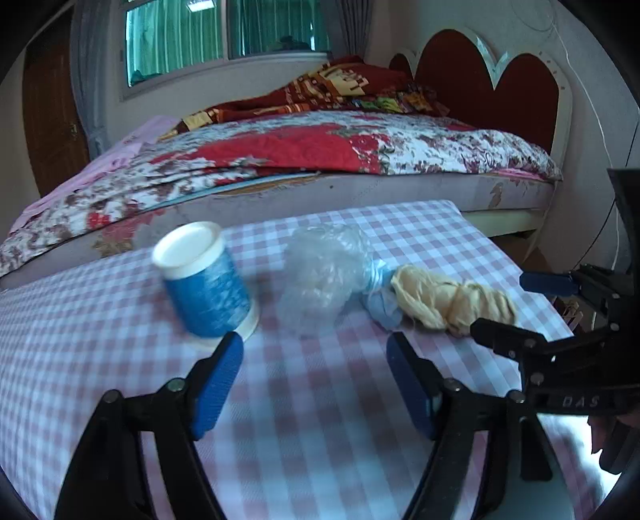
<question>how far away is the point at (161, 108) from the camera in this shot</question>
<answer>Close to 45.2 in.</answer>
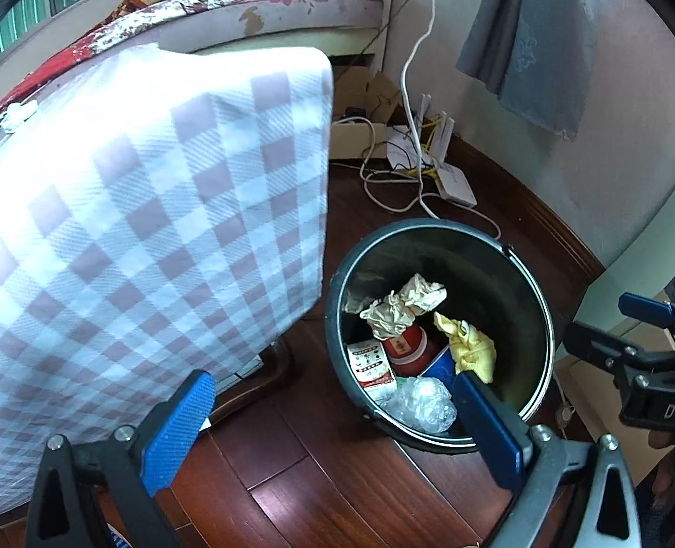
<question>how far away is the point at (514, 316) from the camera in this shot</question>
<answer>Close to 11.4 in.</answer>
